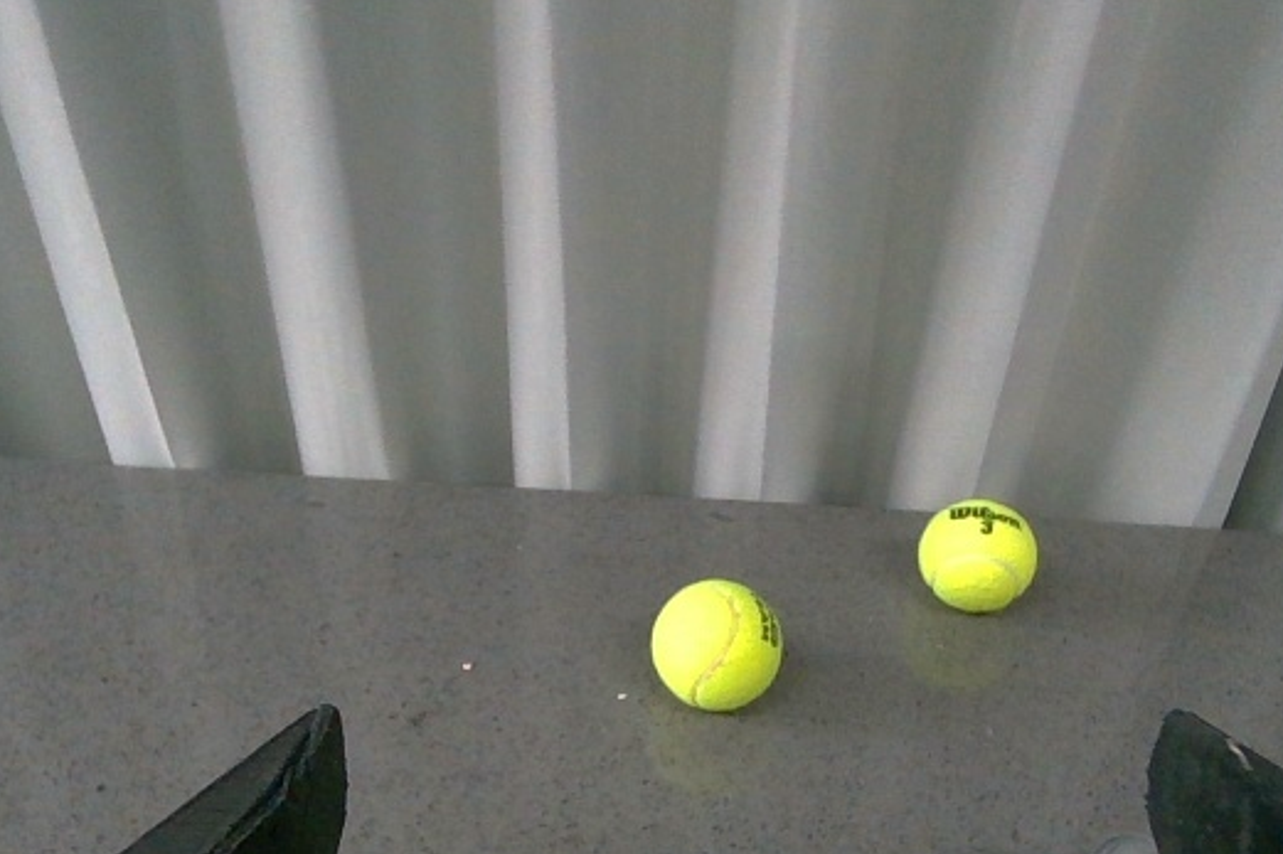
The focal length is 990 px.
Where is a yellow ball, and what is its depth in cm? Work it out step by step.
Position in the image: (976, 547)
Edges: (919, 556), (1035, 556)
Apparent size = 1035 − 919 = 116 px
Real size ≈ 6.6 cm
Distance from the camera = focal length × real size / apparent size = 990 × 6.6 / 116 = 56.3 cm
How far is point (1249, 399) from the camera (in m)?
0.65
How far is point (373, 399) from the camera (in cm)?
68.4
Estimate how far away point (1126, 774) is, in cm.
49.0
